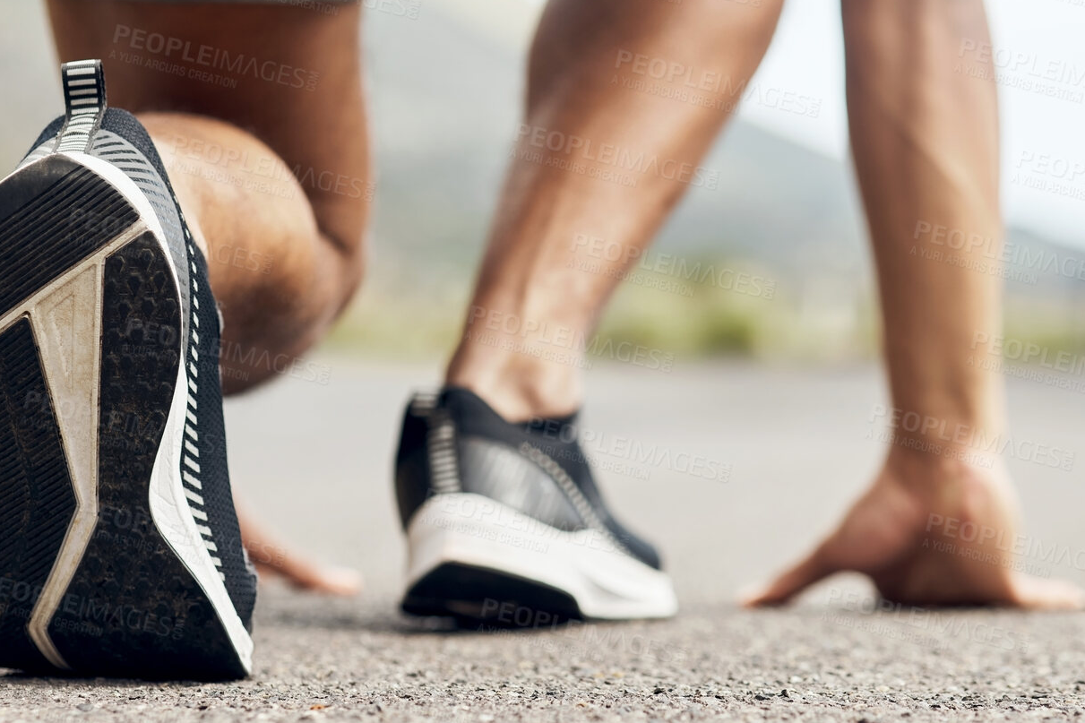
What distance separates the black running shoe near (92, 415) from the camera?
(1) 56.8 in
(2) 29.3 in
(2) 29.3 in

